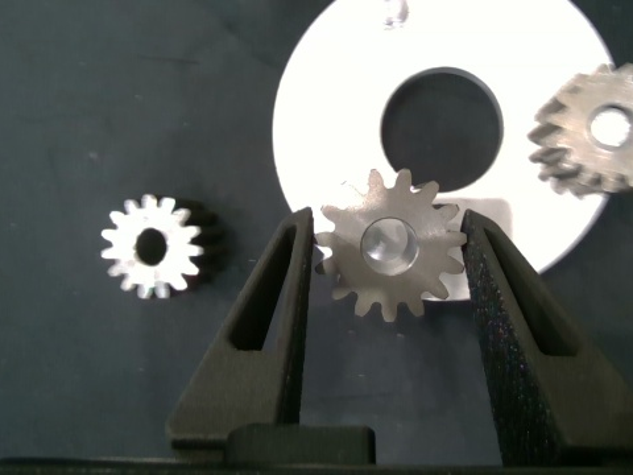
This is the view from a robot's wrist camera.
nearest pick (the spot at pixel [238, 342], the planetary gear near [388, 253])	the spot at pixel [238, 342]
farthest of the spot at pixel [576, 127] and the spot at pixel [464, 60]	the spot at pixel [464, 60]
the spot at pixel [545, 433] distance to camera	6.6 cm
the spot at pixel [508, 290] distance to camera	8.9 cm
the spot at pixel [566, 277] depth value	16.9 cm
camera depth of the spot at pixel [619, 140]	13.6 cm
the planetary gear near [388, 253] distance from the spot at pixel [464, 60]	9.7 cm
